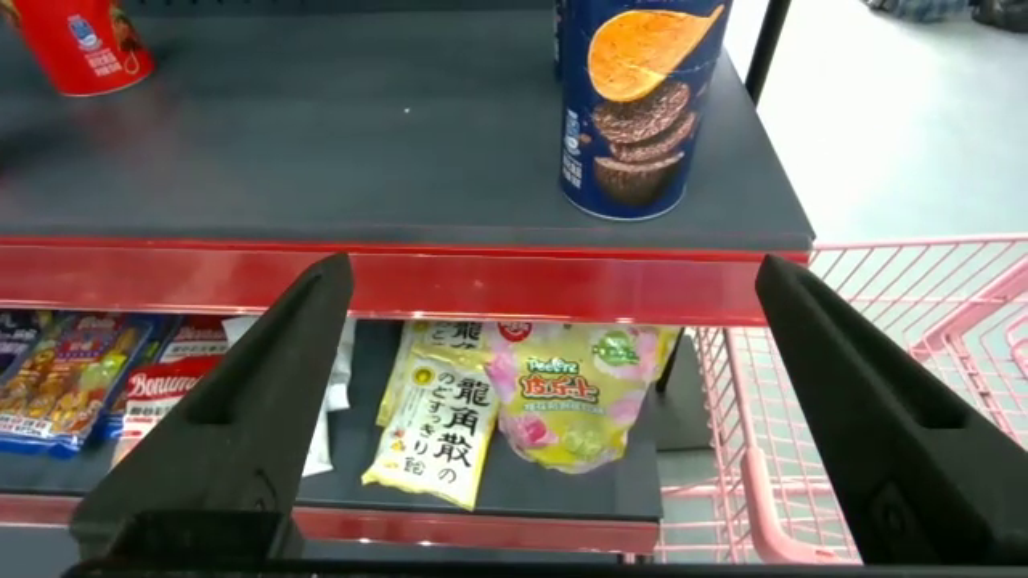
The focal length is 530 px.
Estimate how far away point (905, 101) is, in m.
2.188
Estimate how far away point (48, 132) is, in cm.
34.5
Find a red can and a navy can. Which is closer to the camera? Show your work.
Red can: at (81, 34), depth: about 34.9 cm
Navy can: at (640, 45), depth: about 19.9 cm
Depths: 19.9 < 34.9
Answer: navy can
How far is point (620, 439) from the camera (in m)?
0.564
